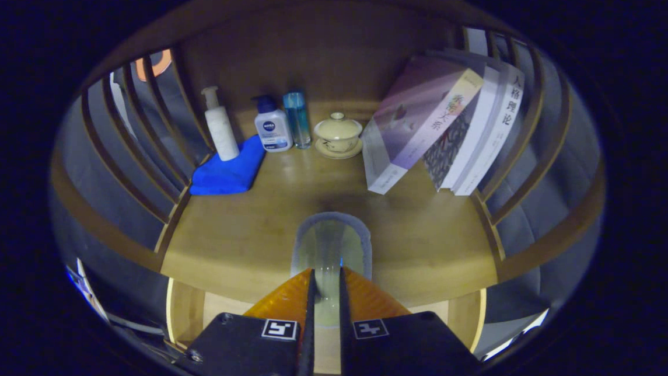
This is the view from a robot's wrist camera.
Q1. What's the depth to point <445, 181>?
A. 47.0 centimetres
B. 86.0 centimetres
C. 25.7 centimetres
D. 157.3 centimetres
A1. C.

Q2. is point <401, 81> behind point <362, 91> depth-wise
A. Yes
B. No
A2. B.

Q3. What's the z-distance of point <244, 265> from the camera?
A. 19.7 centimetres
B. 41.2 centimetres
A3. A.

